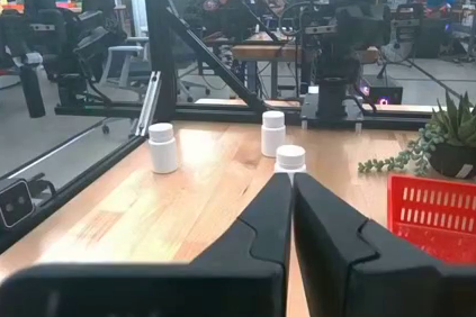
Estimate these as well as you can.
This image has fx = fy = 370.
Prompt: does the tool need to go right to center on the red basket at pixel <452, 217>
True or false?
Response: true

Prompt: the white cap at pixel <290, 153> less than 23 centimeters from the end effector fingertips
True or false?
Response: false

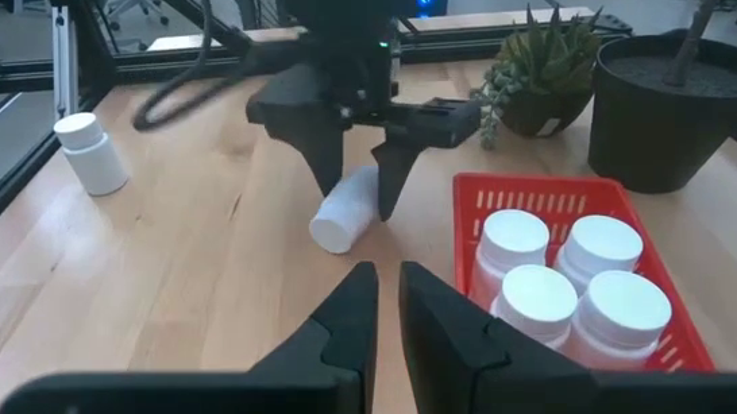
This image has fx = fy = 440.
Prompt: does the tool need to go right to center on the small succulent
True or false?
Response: true

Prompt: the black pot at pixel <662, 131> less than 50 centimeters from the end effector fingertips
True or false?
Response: true

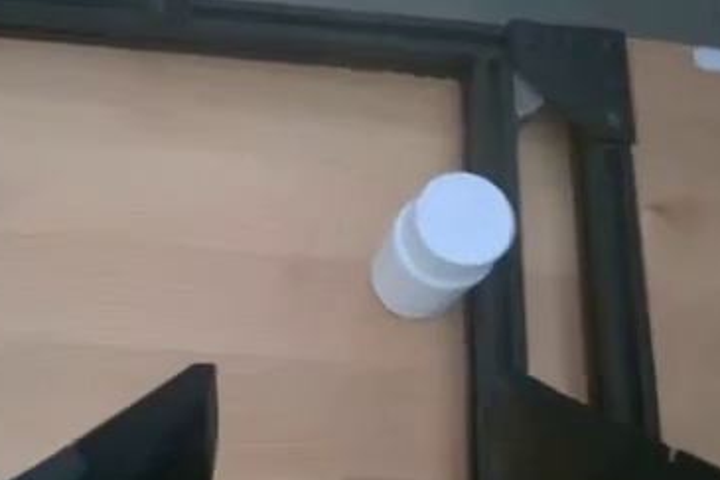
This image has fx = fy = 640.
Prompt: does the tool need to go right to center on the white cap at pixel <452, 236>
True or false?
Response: true

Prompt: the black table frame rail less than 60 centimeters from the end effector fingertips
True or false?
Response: true

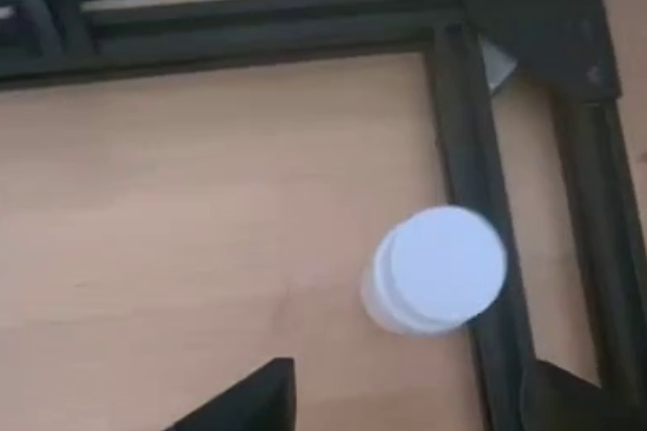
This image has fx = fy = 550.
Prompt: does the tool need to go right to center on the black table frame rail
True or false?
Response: false

